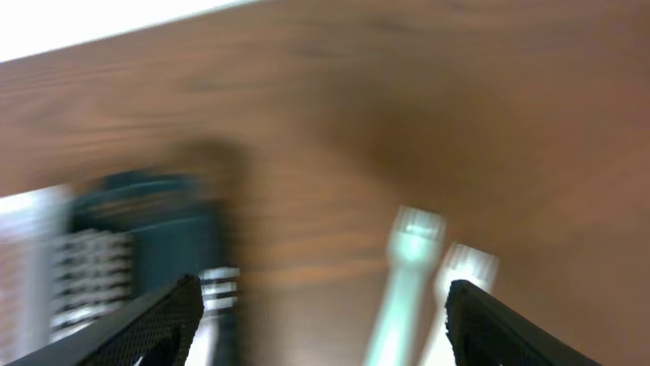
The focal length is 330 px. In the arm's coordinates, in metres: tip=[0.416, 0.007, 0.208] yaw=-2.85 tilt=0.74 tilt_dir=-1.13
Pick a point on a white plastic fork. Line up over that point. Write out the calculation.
White plastic fork: at (418, 229)
Spot straight below the gripper: (354, 290)
Offset right in the picture ≈ 0.061 m
Offset up in the picture ≈ 0.055 m
Picture right, in the arm's axes = (cos(yaw), sin(yaw)) = (cos(-2.85), sin(-2.85)) = (-0.958, -0.287)
Picture up, in the arm's axes = (-sin(yaw), cos(yaw)) = (0.287, -0.958)
Move = offset right * picture right + offset up * picture up = 0.061 * (-0.958, -0.287) + 0.055 * (0.287, -0.958) = (-0.043, -0.070) m
Goal = tip + move = (0.416, 0.007) + (-0.043, -0.070) = (0.373, -0.063) m
Length of the move = sqrt((-0.043)^2 + (-0.070)^2) = 0.082 m
Lined up already (within 0.02 m)? 0.082 >= 0.02, so no
